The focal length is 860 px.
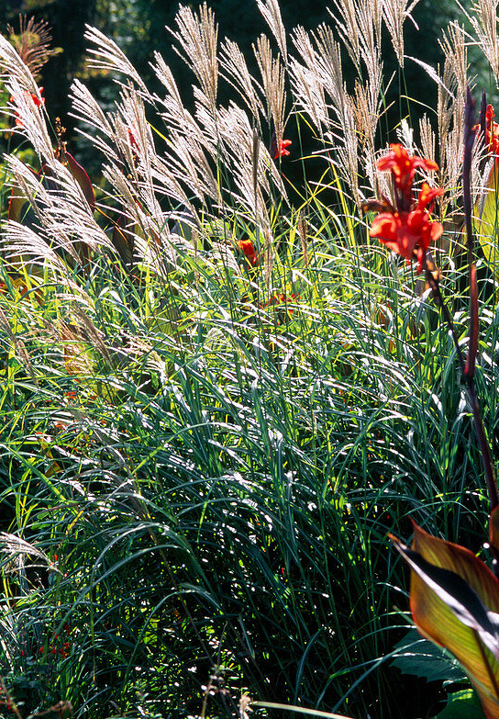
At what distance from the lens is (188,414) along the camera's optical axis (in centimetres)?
219

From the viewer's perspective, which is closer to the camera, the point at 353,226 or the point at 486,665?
the point at 486,665

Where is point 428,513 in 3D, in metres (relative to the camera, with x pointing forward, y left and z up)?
(2.05, -0.43, -0.37)

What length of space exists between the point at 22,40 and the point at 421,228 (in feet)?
15.1

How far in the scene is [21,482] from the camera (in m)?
2.23

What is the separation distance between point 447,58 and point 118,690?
1.76m

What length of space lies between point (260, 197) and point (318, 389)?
561 mm

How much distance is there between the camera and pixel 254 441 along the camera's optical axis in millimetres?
2071

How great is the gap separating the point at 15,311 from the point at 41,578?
892mm

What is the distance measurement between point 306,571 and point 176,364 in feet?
2.10

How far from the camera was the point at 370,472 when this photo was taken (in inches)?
87.2

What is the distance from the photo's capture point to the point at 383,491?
1962mm

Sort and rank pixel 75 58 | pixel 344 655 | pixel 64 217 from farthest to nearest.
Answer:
pixel 75 58 → pixel 64 217 → pixel 344 655

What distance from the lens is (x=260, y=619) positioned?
2.00 metres

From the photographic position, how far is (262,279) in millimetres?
2545

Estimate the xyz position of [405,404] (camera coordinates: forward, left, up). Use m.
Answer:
(2.12, -0.39, -0.11)

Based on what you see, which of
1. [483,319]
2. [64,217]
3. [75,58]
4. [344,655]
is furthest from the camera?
[75,58]

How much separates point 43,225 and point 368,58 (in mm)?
1526

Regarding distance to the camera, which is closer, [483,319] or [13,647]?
[13,647]

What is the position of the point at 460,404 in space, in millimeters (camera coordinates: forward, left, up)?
(2168, -536, -114)

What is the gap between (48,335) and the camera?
8.75 feet

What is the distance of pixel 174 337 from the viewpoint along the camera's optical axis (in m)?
2.56

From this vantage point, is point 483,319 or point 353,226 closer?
point 483,319
